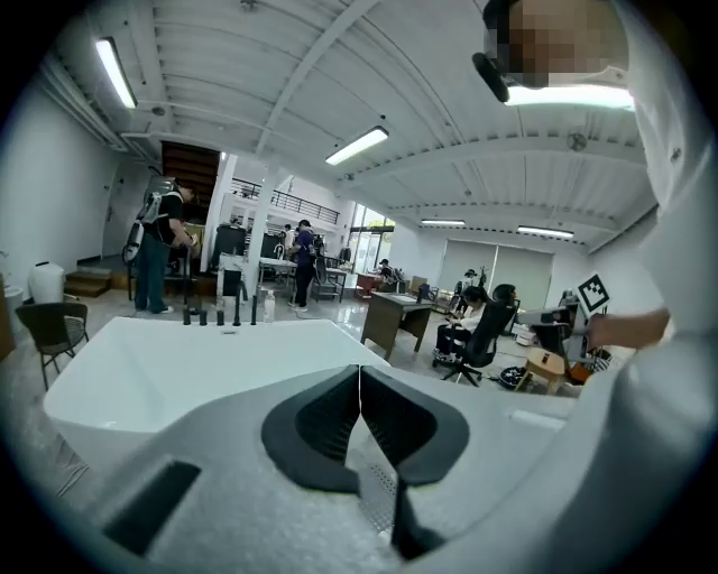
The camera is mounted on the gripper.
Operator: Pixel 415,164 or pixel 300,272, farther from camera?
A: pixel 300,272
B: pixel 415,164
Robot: A
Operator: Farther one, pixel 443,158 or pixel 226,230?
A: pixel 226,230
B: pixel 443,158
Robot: A
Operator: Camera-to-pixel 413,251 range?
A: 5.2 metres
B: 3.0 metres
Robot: A
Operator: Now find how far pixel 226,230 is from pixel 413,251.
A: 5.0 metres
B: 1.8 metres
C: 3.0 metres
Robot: A
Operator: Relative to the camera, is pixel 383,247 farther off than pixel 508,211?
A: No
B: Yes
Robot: B
